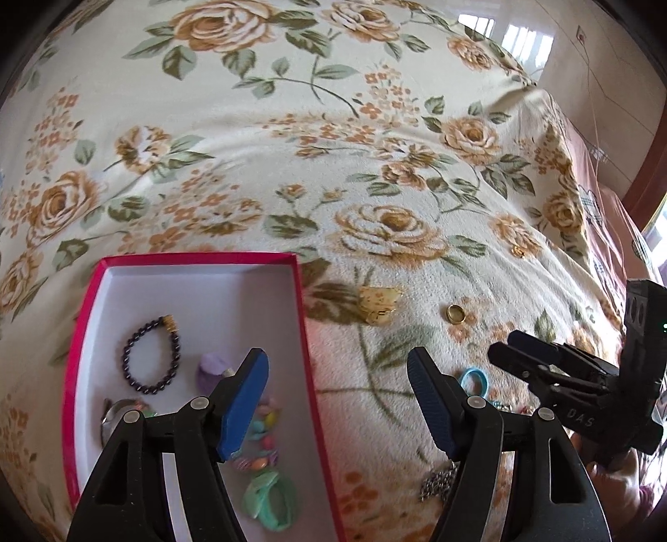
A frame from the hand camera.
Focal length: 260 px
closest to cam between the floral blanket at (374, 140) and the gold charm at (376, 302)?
The gold charm.
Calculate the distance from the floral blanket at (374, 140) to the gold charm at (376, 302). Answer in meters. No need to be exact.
0.36 meters.
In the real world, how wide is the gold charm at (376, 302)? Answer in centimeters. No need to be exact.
3 centimeters.
